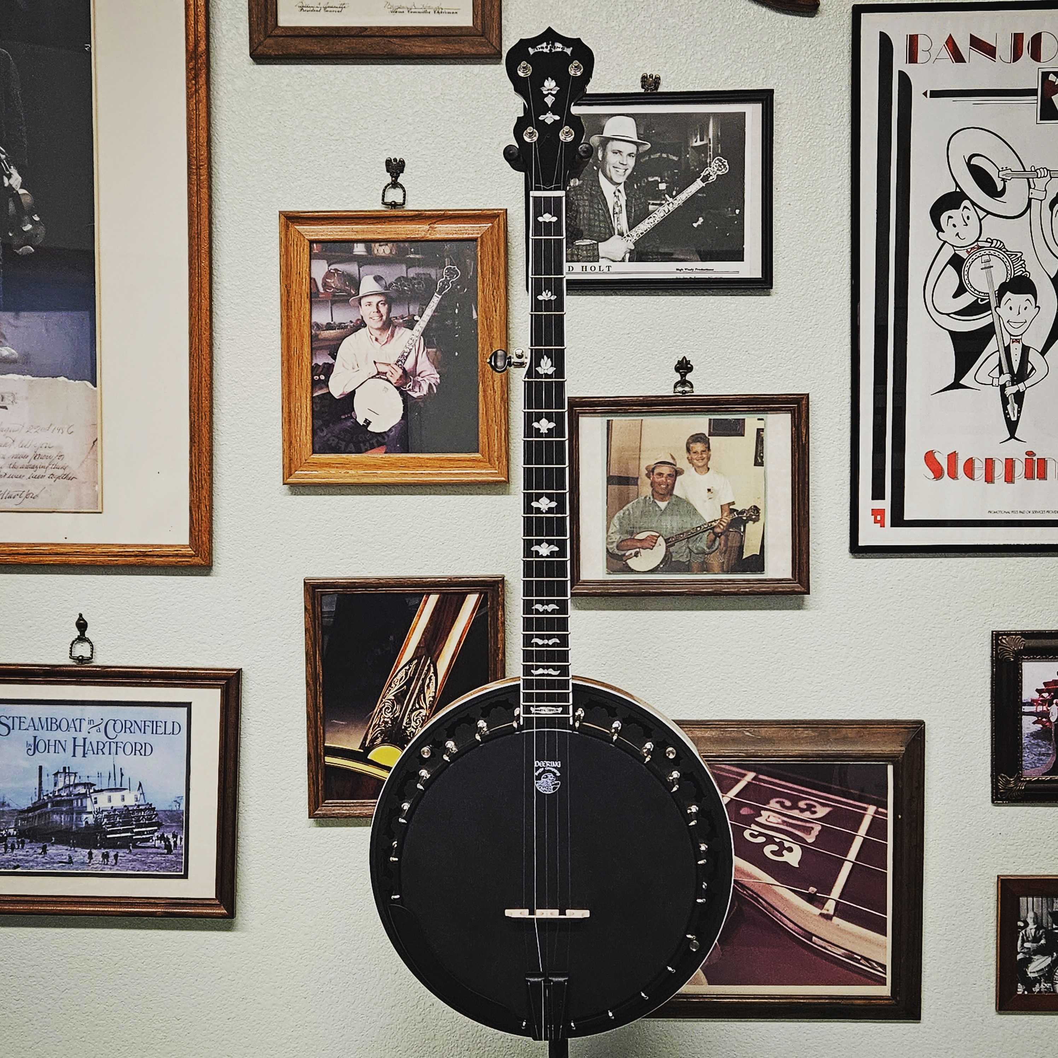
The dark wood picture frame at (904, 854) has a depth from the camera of 1.4 meters.
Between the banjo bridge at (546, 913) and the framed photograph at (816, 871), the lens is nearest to the banjo bridge.
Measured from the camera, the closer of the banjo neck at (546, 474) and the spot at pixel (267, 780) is the banjo neck at (546, 474).
